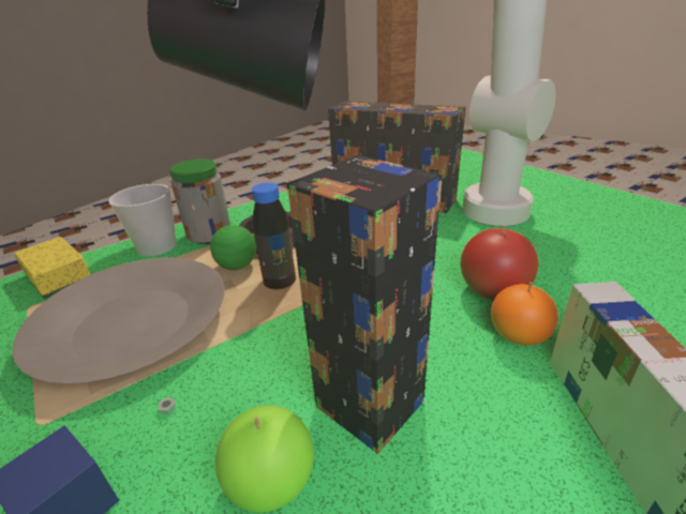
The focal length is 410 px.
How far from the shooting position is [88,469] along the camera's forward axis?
0.270 m

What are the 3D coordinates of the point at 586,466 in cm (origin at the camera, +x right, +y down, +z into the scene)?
(17.9, 15.4, 30.2)

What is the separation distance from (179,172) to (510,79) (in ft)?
1.501

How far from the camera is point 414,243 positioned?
25.2 centimetres

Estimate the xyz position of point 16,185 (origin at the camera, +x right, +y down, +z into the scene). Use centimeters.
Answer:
(-175.8, -38.4, 221.4)

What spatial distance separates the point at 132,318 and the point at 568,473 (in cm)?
44.9

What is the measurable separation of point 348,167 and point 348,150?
1.459 feet

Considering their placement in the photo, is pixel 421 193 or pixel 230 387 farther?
pixel 230 387

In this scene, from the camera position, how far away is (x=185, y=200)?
1.910ft

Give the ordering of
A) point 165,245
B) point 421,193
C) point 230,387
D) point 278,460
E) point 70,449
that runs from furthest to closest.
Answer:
point 165,245
point 230,387
point 70,449
point 278,460
point 421,193

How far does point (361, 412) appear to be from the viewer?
0.307 metres

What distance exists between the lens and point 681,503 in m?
0.242

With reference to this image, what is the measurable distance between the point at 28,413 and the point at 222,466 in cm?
23.0

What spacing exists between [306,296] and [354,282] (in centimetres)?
5.7

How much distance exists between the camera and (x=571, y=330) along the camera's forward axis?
34.7 centimetres

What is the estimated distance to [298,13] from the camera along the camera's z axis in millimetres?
249

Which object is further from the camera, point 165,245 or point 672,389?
point 165,245

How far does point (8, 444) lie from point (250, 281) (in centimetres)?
27.7

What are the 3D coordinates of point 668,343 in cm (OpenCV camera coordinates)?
(22.1, 5.9, 27.9)

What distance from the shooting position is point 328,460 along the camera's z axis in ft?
1.038

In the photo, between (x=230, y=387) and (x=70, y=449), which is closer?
(x=70, y=449)

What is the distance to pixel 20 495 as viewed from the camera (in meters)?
0.256

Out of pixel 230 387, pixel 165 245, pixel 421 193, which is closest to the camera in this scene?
pixel 421 193
